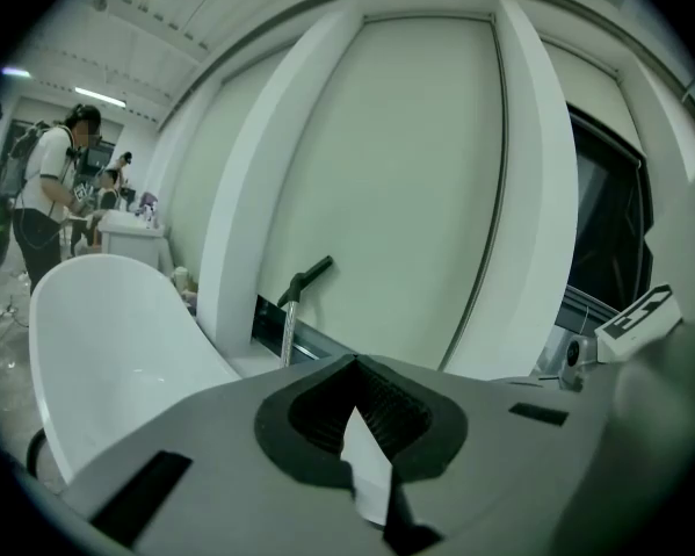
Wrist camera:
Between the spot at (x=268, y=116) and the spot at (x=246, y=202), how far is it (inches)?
14.3 inches.

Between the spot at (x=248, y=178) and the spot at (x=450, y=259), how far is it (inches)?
29.0 inches.

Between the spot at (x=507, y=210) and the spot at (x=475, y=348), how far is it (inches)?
15.7 inches.

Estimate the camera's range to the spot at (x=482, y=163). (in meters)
0.378 meters.

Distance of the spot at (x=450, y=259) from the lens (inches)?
17.2 inches.

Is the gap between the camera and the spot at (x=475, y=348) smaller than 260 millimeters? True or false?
False.

